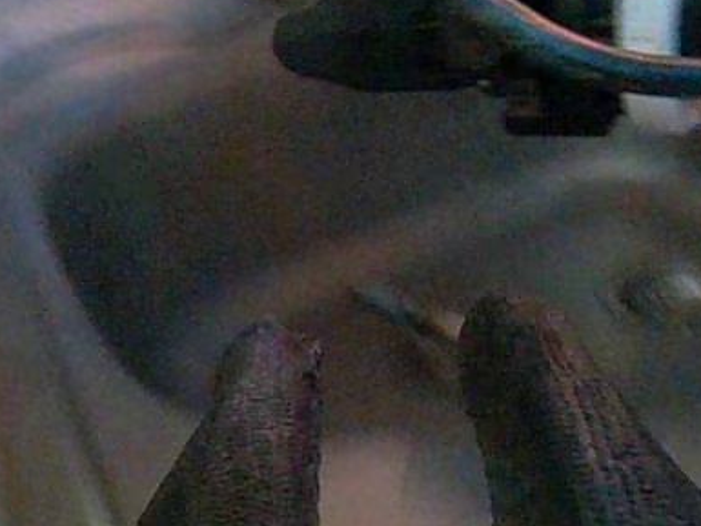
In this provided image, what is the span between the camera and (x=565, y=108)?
7.62 inches

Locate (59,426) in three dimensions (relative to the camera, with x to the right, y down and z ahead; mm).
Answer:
(-77, 43, 191)

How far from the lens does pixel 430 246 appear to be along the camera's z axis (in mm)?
560

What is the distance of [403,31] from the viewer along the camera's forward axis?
0.198 meters

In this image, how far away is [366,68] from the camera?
0.211 meters

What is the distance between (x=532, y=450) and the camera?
2.91 inches

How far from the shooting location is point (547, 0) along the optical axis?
0.567 ft

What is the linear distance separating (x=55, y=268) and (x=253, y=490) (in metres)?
0.237

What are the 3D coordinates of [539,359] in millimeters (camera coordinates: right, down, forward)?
(21, 11, 82)

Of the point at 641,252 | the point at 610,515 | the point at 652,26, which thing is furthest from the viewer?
the point at 641,252

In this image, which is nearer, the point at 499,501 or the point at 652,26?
the point at 499,501

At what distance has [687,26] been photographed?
0.537 feet

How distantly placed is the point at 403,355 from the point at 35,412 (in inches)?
11.59

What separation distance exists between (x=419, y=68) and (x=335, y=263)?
32.7cm

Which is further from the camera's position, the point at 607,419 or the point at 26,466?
the point at 26,466

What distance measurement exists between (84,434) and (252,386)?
0.123 m

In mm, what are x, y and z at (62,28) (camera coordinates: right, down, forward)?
(-187, -152, 483)

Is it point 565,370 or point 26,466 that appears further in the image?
point 26,466

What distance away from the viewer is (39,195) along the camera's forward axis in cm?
34.5

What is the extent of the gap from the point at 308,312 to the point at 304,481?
43.3 cm

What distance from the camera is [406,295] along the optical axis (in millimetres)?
521

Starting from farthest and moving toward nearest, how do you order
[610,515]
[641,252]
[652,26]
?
1. [641,252]
2. [652,26]
3. [610,515]

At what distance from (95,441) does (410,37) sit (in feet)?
0.433
